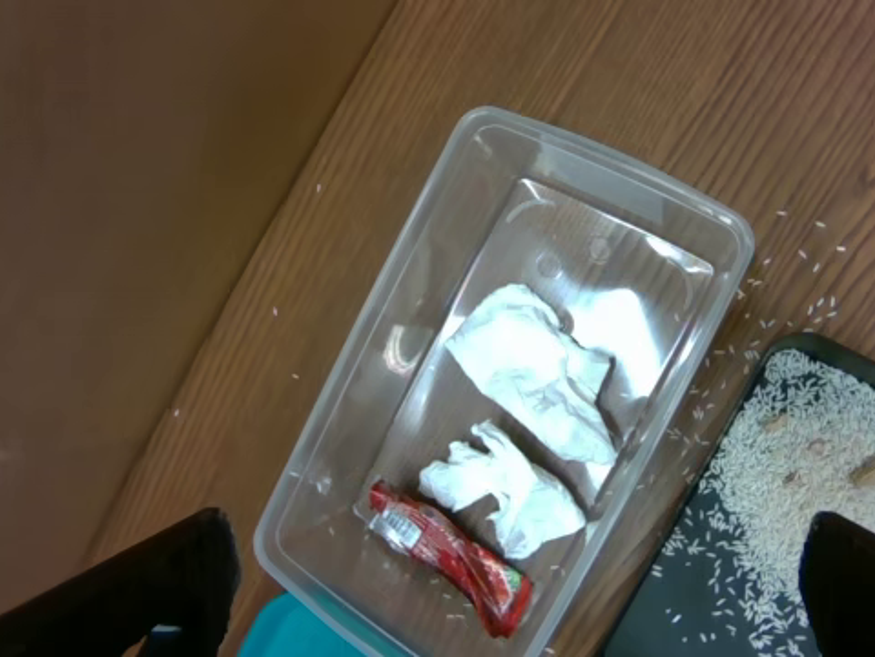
Q1. How far forward along the tool axis does the red wrapper at (409, 522) sit relative to the gripper's fingertips? Report lengths in centimetres. Return JSON.
A1. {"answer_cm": 25.3}

Q2. Looking at the image, how far left or right of the fingertips is the red wrapper at (409, 522)? Report lengths in centimetres. Return JSON. Positive means right.
A2. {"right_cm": -7.8}

